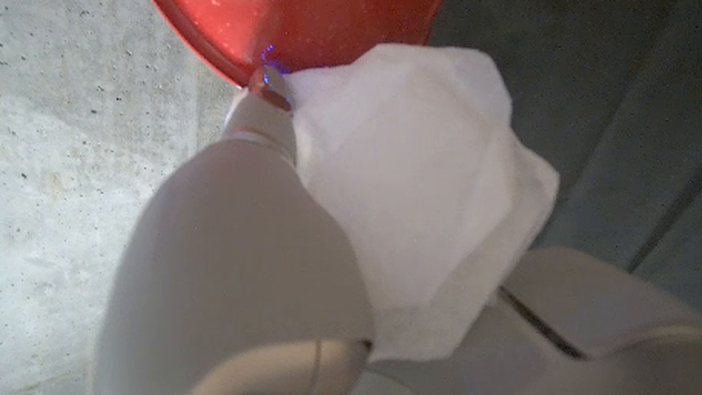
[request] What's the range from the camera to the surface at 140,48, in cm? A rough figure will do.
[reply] approximately 72cm
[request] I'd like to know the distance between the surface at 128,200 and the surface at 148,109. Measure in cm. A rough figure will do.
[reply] approximately 25cm
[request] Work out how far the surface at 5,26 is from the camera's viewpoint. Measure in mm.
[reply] approximately 586mm
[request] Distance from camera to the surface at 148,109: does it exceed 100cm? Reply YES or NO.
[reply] NO
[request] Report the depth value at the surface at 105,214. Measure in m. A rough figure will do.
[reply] approximately 0.86m
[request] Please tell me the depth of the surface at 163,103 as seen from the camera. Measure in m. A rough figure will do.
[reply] approximately 0.80m
